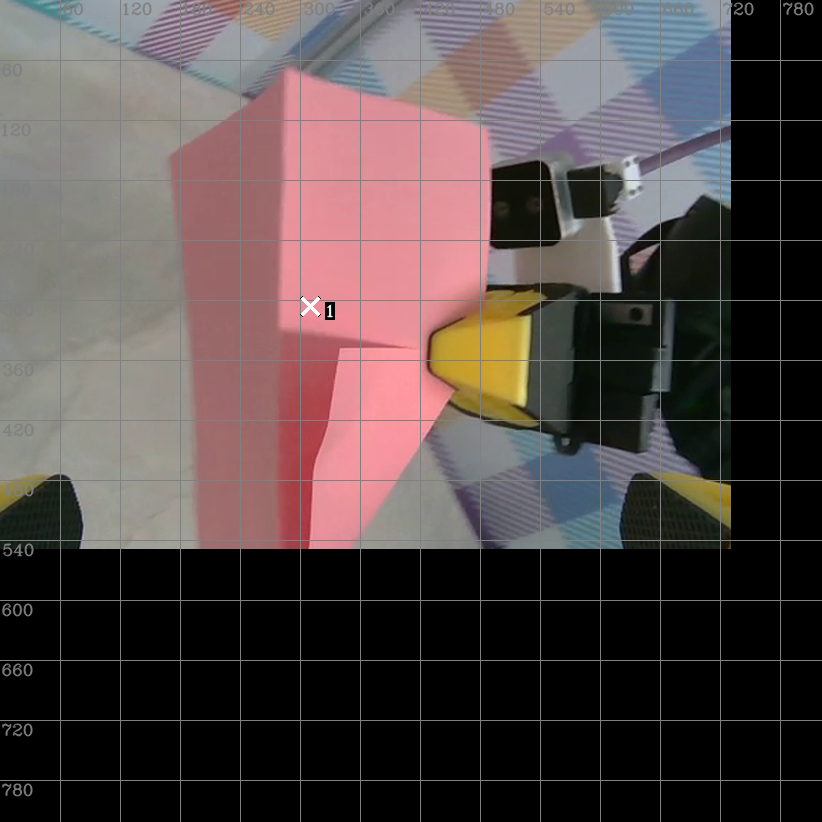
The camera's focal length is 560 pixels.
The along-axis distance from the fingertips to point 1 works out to 4 in.
